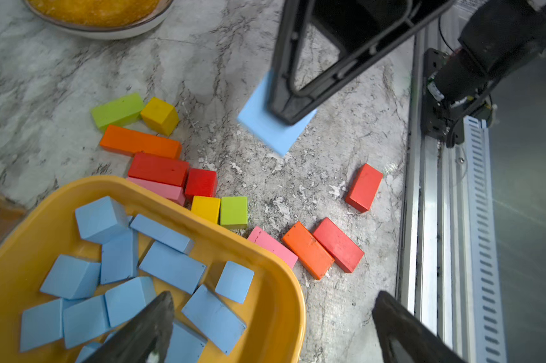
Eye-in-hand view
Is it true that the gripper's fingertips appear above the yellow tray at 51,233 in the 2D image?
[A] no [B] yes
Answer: [A] no
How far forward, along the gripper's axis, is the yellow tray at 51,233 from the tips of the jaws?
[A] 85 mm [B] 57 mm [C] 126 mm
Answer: [A] 85 mm
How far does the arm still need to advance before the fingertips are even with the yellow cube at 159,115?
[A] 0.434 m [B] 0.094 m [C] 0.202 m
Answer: [C] 0.202 m
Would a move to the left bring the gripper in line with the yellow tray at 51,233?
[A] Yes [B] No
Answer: [A] Yes
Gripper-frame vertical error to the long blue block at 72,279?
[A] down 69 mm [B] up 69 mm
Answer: [A] down 69 mm
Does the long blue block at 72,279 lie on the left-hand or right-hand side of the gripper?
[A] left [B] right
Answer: [A] left
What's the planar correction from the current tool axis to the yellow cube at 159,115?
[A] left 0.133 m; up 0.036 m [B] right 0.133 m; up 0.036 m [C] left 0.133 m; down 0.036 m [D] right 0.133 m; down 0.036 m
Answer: [A] left 0.133 m; up 0.036 m
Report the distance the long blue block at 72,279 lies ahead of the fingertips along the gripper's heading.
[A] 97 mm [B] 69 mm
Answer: [B] 69 mm
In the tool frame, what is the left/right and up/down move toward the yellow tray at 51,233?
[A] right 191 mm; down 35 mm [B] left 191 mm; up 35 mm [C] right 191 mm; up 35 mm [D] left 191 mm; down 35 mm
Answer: [D] left 191 mm; down 35 mm
